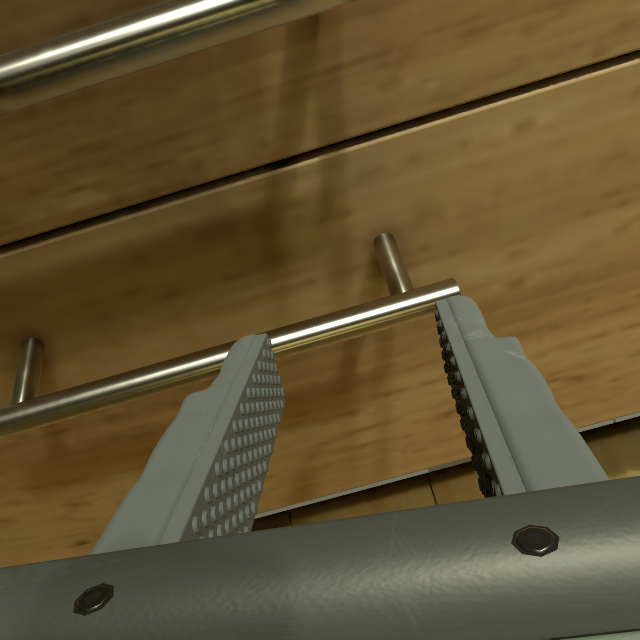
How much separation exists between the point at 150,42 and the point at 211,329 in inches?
6.29

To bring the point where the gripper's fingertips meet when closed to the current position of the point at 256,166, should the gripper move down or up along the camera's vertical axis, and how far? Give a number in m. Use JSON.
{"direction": "up", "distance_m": 0.065}

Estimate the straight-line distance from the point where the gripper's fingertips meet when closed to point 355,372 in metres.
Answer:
0.145

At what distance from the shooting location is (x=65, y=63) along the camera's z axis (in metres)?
0.137

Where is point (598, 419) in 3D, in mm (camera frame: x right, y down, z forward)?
(195, 70, 425)

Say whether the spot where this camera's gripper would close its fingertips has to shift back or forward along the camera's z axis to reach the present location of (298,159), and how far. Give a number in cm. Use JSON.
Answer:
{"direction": "forward", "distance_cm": 3.7}

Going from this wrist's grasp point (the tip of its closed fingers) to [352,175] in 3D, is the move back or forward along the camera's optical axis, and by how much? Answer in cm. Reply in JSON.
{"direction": "forward", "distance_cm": 4.4}

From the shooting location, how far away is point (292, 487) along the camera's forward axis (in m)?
0.422

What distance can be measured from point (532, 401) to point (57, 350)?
22.6cm

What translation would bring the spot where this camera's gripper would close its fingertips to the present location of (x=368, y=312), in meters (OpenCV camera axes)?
(0.007, -0.013, 0.043)

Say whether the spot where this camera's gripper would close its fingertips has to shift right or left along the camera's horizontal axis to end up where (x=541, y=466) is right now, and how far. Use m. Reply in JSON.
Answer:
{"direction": "right", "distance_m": 0.022}

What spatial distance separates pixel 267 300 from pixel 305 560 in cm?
20.8

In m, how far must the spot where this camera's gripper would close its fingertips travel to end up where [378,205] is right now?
0.080

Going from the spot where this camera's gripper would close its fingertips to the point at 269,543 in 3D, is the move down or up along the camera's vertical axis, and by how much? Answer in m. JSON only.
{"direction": "down", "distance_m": 0.017}

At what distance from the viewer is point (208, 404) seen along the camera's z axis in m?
0.142

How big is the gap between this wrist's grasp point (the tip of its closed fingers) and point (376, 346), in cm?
13.0

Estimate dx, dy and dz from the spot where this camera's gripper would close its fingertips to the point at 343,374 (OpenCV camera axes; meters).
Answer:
(0.001, 0.019, 0.143)

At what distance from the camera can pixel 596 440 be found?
575 millimetres

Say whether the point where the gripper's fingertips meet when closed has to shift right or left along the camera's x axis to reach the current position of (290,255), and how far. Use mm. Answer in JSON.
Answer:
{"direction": "left", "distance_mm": 24}

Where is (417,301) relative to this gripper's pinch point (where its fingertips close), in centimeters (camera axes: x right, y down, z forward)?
(2.5, -1.7, 4.2)
